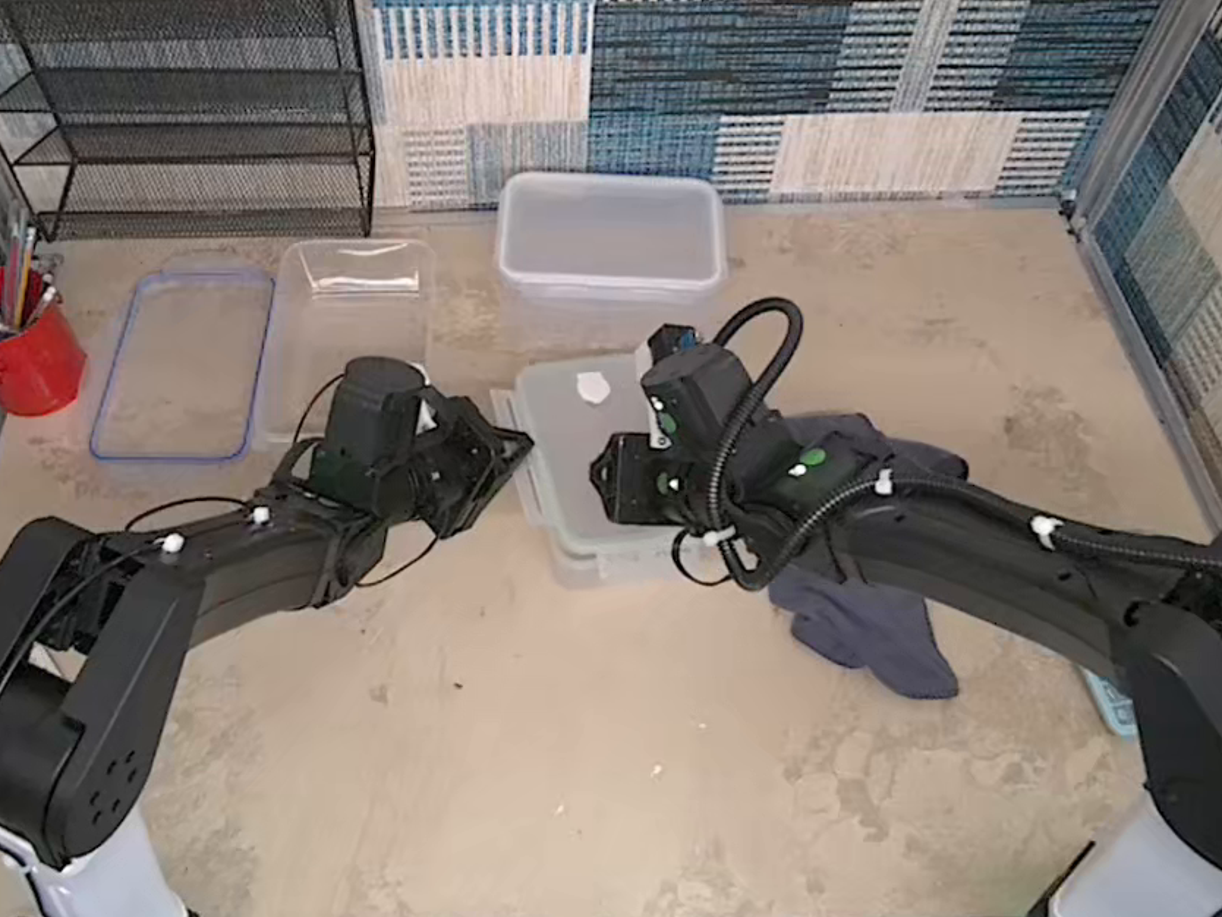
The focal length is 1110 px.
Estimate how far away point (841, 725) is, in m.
0.876
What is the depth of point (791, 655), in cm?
91.5
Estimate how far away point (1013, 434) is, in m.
1.049
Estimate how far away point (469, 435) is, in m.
0.839
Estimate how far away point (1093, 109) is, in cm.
116.6
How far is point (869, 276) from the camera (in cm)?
117.4
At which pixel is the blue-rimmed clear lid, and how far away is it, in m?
(180, 385), 1.115 m
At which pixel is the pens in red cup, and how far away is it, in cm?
(25, 281), 103.0 cm
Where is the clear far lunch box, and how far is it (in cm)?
(588, 257), 105.1 cm
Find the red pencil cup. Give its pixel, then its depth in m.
(35, 371), 1.030 m
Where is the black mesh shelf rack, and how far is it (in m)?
(145, 68), 1.112 m
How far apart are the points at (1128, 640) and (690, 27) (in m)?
0.750
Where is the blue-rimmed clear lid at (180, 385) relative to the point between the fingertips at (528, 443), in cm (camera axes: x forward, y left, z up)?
17.9, 34.6, 3.8
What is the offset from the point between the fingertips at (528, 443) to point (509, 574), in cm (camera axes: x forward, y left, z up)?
3.2, 1.6, -11.8
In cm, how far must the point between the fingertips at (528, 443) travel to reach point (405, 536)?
15.6
